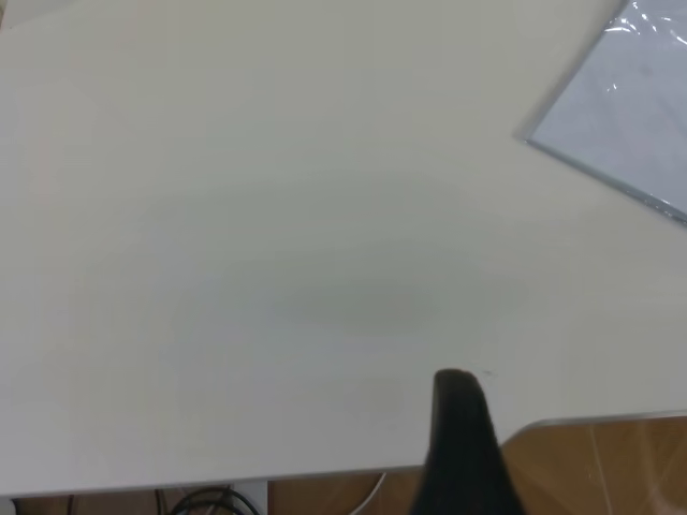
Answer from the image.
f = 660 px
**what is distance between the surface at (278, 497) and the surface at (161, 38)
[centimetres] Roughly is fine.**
about 87 cm

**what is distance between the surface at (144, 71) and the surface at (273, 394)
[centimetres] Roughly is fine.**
about 32 cm

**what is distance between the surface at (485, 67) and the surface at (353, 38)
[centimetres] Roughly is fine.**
about 12 cm

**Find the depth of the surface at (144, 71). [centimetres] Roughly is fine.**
about 60 cm

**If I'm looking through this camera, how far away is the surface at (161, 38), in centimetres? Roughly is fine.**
about 61 cm

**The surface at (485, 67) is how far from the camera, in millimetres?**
about 589 mm

